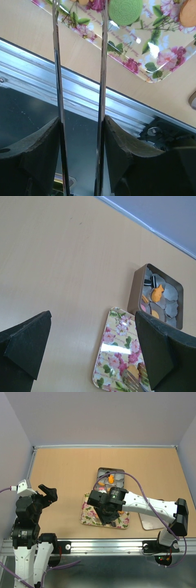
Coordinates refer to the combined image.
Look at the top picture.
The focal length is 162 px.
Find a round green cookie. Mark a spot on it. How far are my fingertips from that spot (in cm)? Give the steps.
Where the fingertips would meet: pixel (82, 120), depth ≈ 14.9 cm
Round green cookie: pixel (125, 11), depth ≈ 20.9 cm
Ahead = object depth − fingertip depth = 20.9 − 14.9 = 6.0 cm
Right of the fingertips ≈ 5.4 cm
Down from the fingertips ≈ -13.4 cm
Distance = √(ahead² + right² + down²) = √(6.0² + 5.4² + (-13.4)²) = 15.6 cm
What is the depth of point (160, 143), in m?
0.402
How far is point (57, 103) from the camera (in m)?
0.332
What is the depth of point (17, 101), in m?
0.334
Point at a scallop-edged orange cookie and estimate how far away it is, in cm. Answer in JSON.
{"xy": [195, 10], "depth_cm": 19.8}
